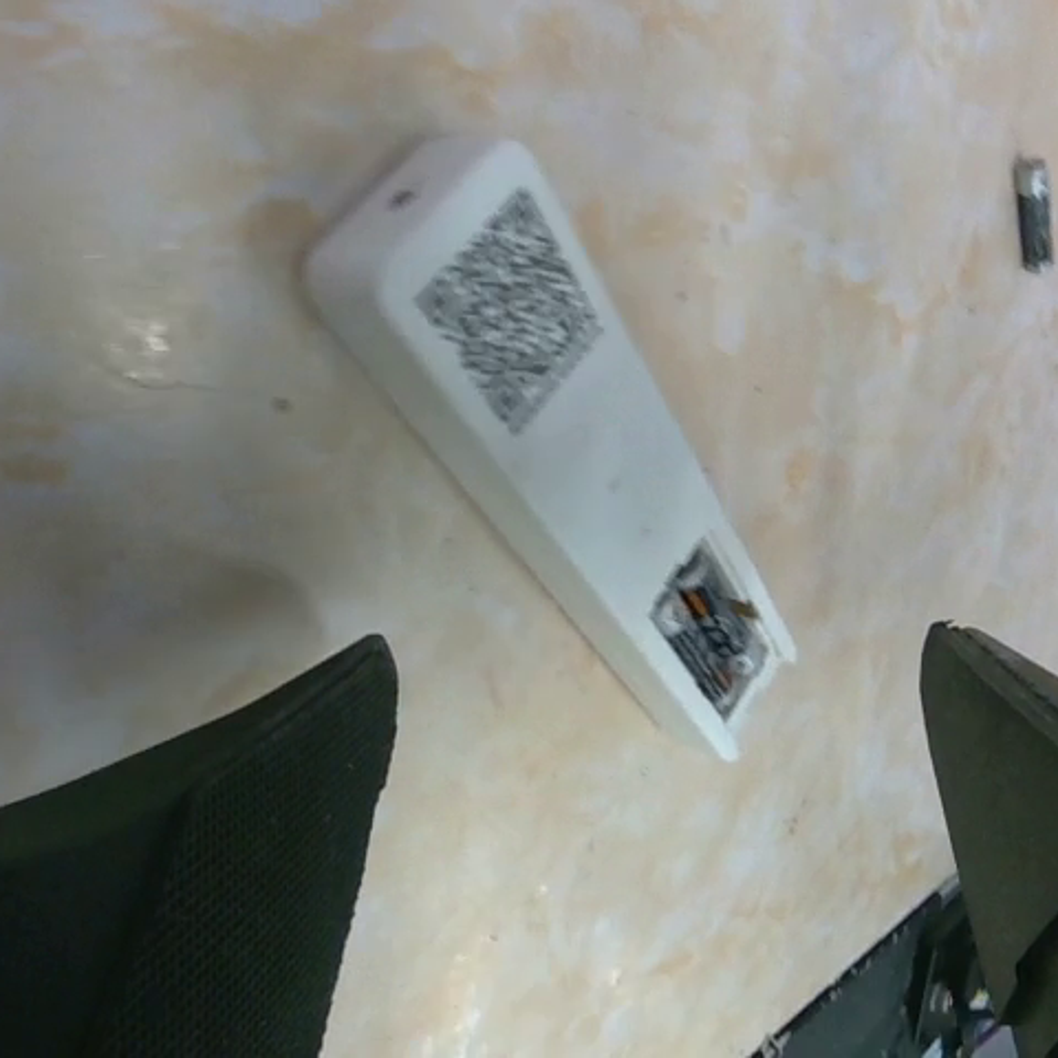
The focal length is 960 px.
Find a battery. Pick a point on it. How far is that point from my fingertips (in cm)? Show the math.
Where the fingertips would meet: pixel (672, 653), depth ≈ 14.9 cm
Battery: pixel (1030, 170), depth ≈ 32.3 cm
Forward = object depth - fingertip depth = 32.3 - 14.9 = 17.4 cm
Right of the fingertips ≈ 12.2 cm
Down from the fingertips ≈ -14.1 cm
Distance = sqrt(forward^2 + right^2 + down^2) = sqrt(17.4^2 + 12.2^2 + (-14.1)^2) = 25.5 cm
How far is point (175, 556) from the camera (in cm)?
13.4
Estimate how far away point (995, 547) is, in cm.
40.3
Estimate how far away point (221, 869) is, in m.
0.087
